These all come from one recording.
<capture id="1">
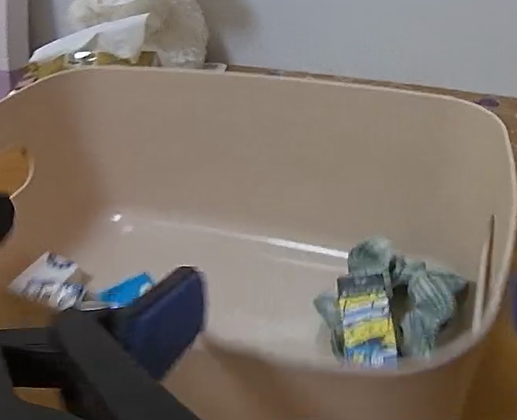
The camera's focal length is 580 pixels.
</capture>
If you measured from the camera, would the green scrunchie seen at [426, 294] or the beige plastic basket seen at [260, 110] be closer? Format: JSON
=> {"answer": "green scrunchie"}
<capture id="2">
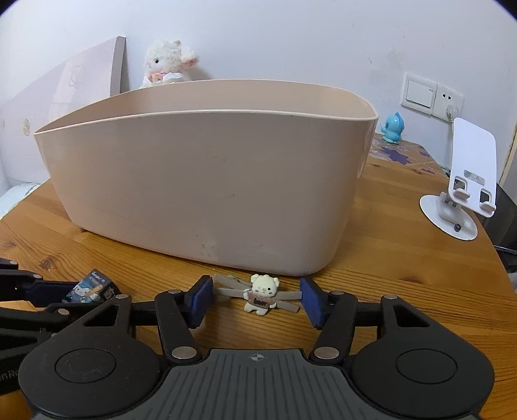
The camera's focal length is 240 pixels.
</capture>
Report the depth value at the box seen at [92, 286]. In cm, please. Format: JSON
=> {"answer_cm": 12.8}
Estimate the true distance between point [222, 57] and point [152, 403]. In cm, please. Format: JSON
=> {"answer_cm": 63.4}
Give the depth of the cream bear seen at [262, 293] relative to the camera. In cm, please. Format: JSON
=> {"answer_cm": 13.9}
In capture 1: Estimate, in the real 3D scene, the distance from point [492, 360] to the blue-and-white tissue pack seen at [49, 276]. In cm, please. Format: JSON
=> {"answer_cm": 26.2}
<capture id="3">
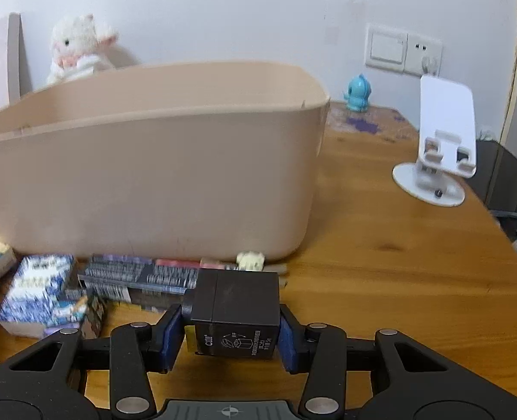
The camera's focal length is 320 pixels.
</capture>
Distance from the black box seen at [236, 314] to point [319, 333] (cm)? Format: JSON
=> {"answer_cm": 3.5}
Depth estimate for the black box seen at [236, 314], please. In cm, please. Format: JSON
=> {"answer_cm": 11.5}
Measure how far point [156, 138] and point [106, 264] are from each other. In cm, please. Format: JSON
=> {"answer_cm": 9.0}
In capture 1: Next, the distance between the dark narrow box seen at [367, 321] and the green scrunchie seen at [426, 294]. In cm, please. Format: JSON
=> {"answer_cm": 3.7}
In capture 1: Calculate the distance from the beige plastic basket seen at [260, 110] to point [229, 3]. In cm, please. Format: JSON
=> {"answer_cm": 35.3}
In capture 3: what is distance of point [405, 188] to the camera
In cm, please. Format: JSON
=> {"answer_cm": 32.4}
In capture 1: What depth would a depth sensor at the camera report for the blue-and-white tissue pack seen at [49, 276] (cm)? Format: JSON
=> {"answer_cm": 35.0}
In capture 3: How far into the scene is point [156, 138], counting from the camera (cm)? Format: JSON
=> {"answer_cm": 15.8}
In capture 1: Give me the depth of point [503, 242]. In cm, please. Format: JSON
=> {"answer_cm": 19.7}
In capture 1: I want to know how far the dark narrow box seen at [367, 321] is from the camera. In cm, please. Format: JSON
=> {"answer_cm": 26.3}
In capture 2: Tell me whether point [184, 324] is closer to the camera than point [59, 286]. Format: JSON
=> {"answer": true}
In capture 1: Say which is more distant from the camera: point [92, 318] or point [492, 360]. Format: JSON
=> {"answer": "point [492, 360]"}
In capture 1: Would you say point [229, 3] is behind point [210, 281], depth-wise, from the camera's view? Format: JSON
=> {"answer": true}
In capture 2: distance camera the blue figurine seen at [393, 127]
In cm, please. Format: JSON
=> {"answer_cm": 41.9}
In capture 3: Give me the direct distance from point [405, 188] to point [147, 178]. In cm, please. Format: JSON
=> {"answer_cm": 26.8}
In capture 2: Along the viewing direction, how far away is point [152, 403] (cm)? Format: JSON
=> {"answer_cm": 3.7}
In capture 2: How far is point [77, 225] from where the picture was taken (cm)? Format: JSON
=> {"answer_cm": 19.9}
